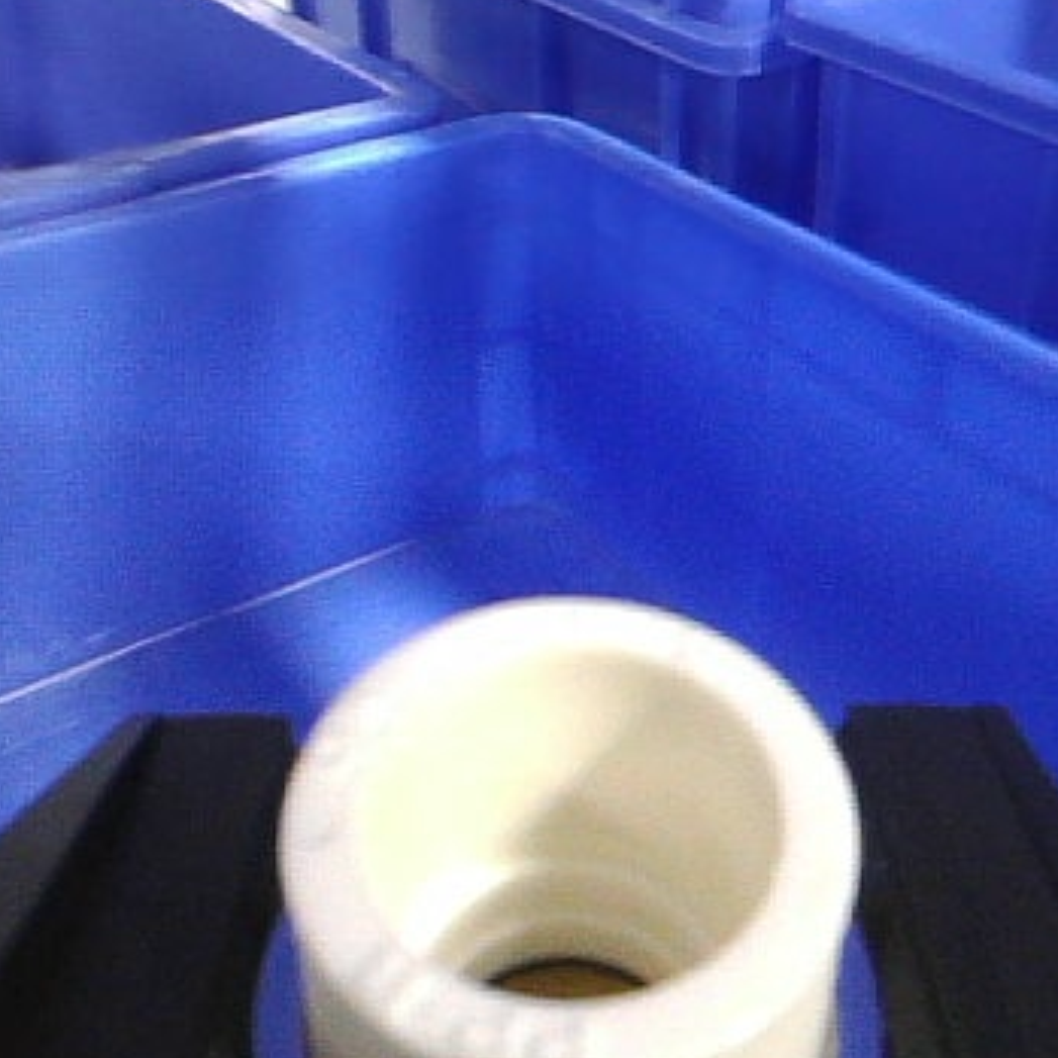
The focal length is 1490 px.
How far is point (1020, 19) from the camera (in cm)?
67.5
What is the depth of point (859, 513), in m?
0.438
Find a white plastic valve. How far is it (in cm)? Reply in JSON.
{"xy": [568, 786], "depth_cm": 10.9}
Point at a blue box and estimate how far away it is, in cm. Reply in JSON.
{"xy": [516, 34], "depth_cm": 74.9}
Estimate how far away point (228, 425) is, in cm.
50.1
